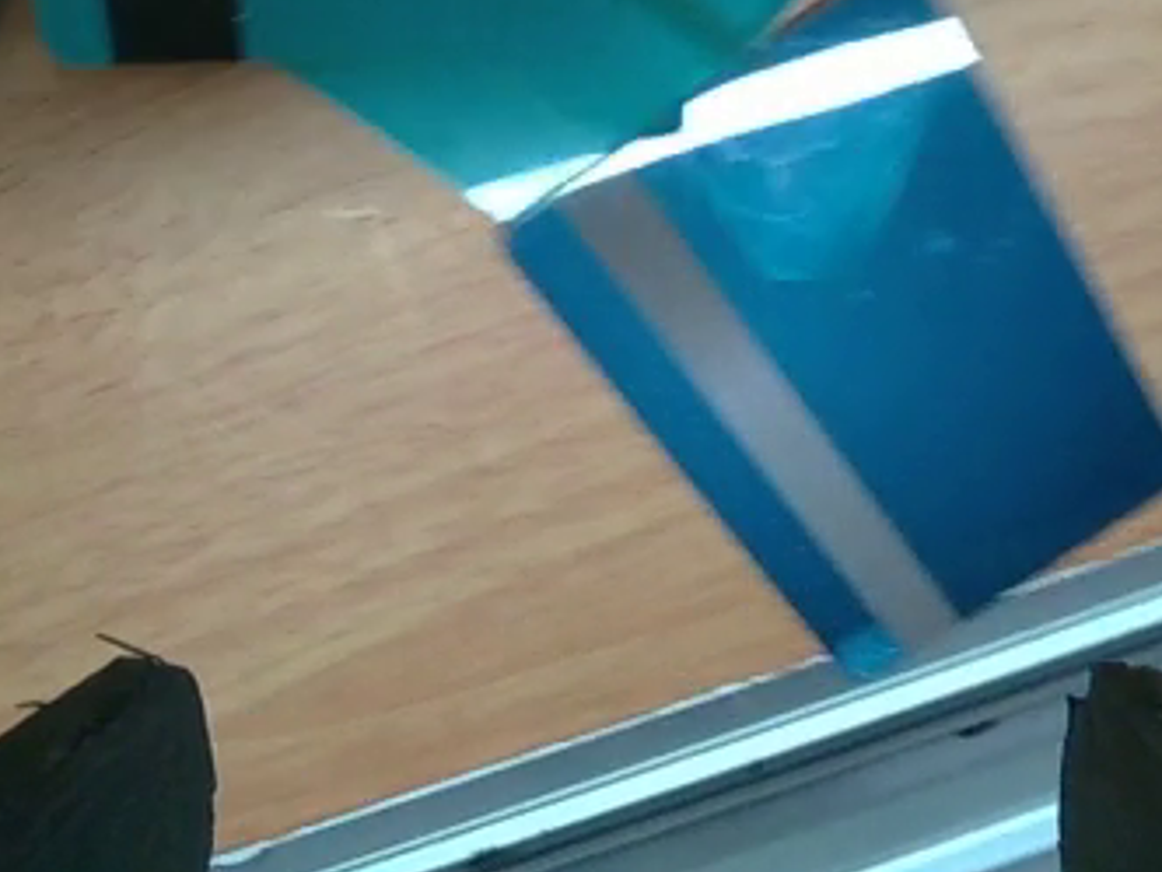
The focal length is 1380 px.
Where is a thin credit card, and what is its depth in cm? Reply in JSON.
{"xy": [827, 285], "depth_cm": 15.9}
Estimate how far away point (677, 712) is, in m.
0.21
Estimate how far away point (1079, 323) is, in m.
0.17
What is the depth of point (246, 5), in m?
0.13
